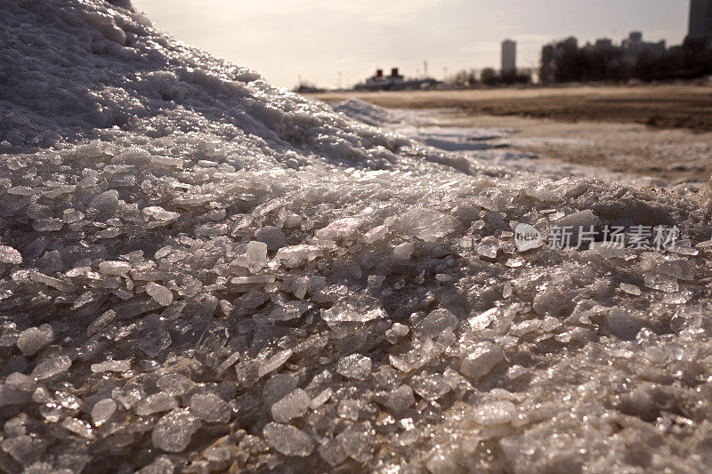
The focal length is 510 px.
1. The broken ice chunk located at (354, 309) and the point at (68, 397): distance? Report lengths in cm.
Approx. 28.6 cm.
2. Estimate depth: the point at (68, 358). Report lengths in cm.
Approx. 50.8 cm.
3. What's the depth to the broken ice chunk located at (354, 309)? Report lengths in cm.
Approx. 55.6 cm.
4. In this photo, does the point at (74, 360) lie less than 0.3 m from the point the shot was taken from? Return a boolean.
False
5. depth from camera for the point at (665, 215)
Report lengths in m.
Approx. 0.717 m.
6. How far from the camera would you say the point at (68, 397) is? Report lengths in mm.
Approx. 476 mm.
